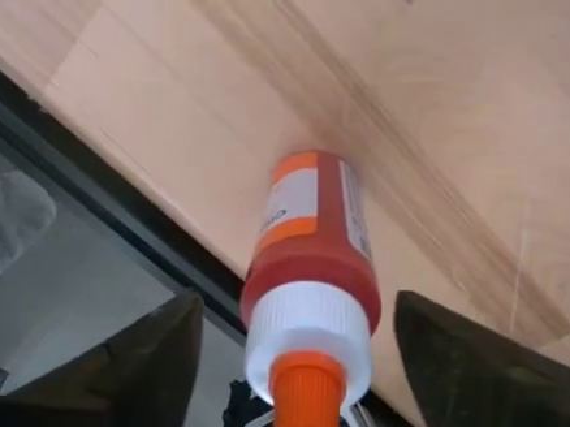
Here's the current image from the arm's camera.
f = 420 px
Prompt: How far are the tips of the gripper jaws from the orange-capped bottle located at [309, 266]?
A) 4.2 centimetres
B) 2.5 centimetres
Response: B

